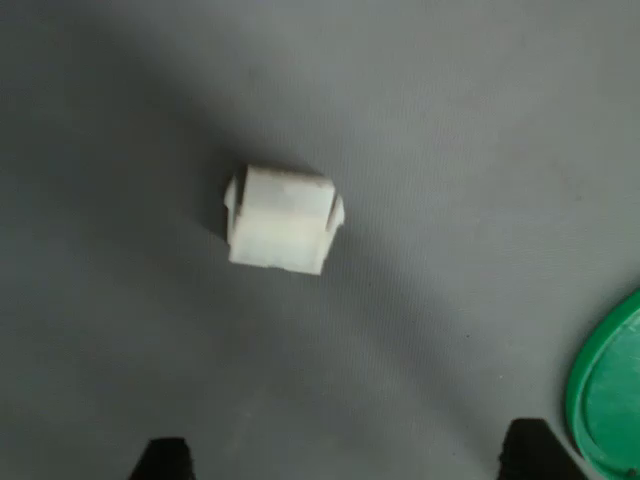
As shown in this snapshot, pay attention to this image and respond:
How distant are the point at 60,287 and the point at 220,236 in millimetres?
46

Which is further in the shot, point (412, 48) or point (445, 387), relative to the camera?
point (445, 387)

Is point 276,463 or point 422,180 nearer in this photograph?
point 422,180

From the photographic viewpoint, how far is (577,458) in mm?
213

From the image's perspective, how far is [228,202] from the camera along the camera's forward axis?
15.7cm

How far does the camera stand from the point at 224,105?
15.6 cm

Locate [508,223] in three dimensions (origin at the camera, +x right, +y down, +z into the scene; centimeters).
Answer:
(5.4, -0.5, 17.7)

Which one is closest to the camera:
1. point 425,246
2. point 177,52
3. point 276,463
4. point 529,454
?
point 529,454

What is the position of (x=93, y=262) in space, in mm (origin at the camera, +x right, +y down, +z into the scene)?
(-62, 6, 167)

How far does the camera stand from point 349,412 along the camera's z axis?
19.5cm

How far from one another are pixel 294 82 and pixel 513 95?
59 millimetres

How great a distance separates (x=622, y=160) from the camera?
17.5 cm

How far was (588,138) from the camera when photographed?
171 mm

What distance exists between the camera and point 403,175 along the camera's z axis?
16.8 centimetres

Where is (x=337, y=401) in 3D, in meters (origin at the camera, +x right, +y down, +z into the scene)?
(0.005, 0.051, 0.193)

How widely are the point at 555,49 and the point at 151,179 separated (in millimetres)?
112

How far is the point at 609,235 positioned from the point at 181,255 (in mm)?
126

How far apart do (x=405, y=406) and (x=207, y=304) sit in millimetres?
73

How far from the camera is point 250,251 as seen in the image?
0.158 meters

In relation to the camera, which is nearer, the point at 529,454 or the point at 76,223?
the point at 529,454

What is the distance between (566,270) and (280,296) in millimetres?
87

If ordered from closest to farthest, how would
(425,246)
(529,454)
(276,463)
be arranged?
(529,454) → (425,246) → (276,463)

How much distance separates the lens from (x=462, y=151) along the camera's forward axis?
0.168 meters
